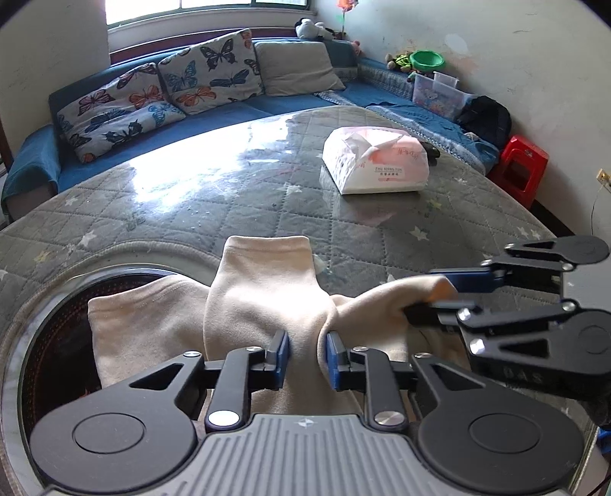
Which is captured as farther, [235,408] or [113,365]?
[113,365]

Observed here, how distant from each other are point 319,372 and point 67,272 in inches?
10.79

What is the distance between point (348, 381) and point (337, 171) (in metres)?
0.285

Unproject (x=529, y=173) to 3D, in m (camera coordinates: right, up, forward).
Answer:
(1.423, 0.605, 1.318)

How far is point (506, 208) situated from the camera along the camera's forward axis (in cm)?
37.1

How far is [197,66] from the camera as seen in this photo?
125.3cm

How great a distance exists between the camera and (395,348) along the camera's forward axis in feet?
0.534

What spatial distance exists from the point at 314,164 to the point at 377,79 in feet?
7.011

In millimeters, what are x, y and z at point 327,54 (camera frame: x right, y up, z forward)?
(162, 1645, 1733)

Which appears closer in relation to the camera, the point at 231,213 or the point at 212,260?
the point at 212,260

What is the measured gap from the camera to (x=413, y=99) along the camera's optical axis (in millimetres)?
1725

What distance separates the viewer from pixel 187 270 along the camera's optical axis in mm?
239

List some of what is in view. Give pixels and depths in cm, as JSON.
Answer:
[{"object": "cream garment", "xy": [264, 298], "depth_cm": 19.9}]

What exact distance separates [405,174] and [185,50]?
1.633 m

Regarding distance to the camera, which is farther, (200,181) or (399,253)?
(200,181)

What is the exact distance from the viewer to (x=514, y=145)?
4.249 feet

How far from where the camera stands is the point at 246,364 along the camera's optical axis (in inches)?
3.55

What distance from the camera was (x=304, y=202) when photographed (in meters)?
0.316
